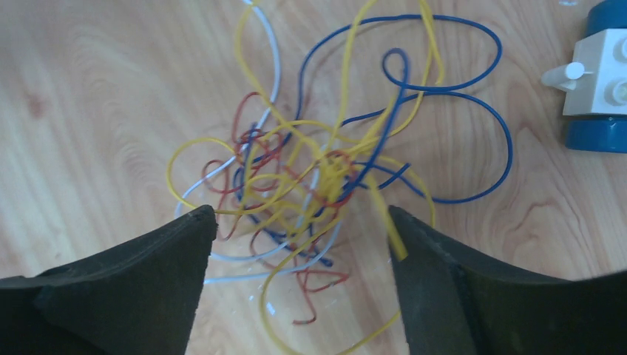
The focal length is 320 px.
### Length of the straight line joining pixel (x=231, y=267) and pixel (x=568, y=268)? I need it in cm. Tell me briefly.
roughly 18cm

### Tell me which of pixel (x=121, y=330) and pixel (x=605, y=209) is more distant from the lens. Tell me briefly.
I think pixel (x=605, y=209).

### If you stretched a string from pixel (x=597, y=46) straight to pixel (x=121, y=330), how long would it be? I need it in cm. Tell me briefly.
Around 19cm.

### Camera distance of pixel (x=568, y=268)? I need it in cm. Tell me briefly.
Estimated at 16cm.

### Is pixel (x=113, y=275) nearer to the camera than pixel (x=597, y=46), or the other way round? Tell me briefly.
Closer: pixel (x=113, y=275)

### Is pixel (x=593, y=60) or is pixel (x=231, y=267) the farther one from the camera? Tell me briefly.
The farther one is pixel (x=231, y=267).

